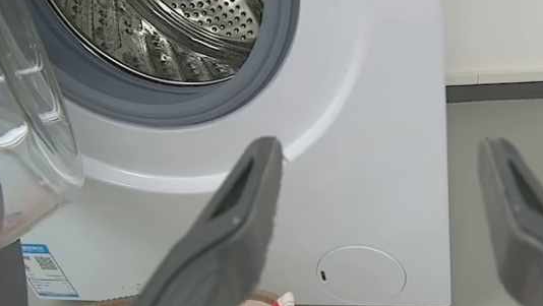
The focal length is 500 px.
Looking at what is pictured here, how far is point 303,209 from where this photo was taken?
0.594 metres

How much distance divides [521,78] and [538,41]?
0.091 meters

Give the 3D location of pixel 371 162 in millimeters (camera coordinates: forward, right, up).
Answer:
(530, 106, -10)

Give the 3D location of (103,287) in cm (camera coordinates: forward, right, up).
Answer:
(78.0, -23.5, -19.0)

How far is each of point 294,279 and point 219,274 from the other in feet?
1.994

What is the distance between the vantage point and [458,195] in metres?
0.850

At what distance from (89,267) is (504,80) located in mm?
861

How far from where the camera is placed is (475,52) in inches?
40.16

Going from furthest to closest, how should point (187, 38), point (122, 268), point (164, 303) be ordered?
1. point (187, 38)
2. point (122, 268)
3. point (164, 303)

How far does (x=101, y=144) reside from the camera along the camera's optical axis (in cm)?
63.7

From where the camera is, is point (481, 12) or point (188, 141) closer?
point (188, 141)

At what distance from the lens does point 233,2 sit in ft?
2.922

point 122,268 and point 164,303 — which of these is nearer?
point 164,303

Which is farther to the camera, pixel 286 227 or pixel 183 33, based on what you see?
pixel 183 33

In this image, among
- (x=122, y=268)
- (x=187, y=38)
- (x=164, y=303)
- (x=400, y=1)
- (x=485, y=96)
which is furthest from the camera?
(x=485, y=96)

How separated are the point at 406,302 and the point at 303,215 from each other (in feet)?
0.638

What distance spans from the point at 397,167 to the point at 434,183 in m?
0.046

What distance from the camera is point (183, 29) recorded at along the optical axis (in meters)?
0.916

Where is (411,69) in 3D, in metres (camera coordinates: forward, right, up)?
(0.455, 0.129, 0.078)

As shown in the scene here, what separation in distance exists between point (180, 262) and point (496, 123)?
3.395 feet

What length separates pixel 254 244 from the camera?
0.306 feet

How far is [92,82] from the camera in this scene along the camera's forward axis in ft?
2.009

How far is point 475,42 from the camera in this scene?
1009mm
